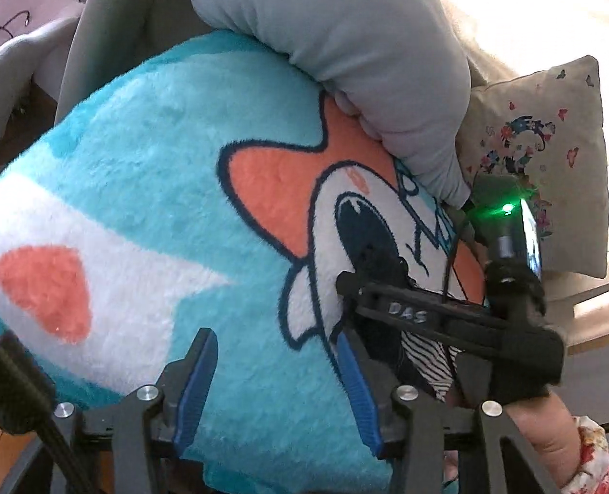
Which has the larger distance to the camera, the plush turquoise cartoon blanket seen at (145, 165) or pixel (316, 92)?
pixel (316, 92)
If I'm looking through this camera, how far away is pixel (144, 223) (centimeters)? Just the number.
13.9
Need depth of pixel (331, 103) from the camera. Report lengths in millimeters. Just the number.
346
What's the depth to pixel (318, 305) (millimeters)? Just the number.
200
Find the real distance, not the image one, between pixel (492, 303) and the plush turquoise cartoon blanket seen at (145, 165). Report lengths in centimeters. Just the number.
20.5
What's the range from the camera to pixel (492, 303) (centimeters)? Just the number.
13.0
